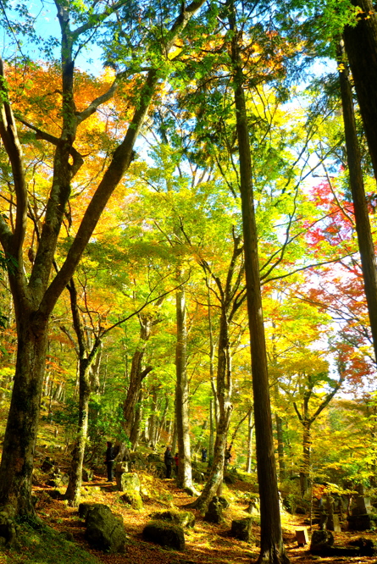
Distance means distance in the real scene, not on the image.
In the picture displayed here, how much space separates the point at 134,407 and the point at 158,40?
521 inches

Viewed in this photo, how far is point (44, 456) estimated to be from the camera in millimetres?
14220

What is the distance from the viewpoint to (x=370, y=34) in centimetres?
536

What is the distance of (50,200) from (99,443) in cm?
1013

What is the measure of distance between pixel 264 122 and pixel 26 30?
629cm

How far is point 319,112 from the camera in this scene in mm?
11950

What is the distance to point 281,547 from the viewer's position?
828cm

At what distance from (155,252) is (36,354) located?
5375 mm

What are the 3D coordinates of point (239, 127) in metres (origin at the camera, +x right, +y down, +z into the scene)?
(1.16, -3.61, 10.52)

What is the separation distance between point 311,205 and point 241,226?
7.34 ft

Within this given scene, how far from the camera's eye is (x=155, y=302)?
15335 millimetres

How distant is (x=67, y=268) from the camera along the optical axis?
7.56 metres

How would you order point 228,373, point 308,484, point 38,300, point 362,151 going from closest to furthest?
point 38,300
point 362,151
point 228,373
point 308,484

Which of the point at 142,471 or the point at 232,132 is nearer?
the point at 232,132

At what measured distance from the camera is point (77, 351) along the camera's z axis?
1150cm

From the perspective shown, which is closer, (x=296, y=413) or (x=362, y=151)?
(x=362, y=151)

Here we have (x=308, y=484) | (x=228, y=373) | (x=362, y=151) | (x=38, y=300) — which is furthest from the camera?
(x=308, y=484)

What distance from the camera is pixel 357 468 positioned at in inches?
507

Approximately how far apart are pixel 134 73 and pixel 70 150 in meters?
2.04

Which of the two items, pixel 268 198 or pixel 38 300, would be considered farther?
pixel 268 198

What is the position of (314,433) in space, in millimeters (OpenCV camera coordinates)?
(4985, 6072, 17087)

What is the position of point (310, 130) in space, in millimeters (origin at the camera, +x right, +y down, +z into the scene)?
(3210, -3999, 12089)

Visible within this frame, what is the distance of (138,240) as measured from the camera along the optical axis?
518 inches
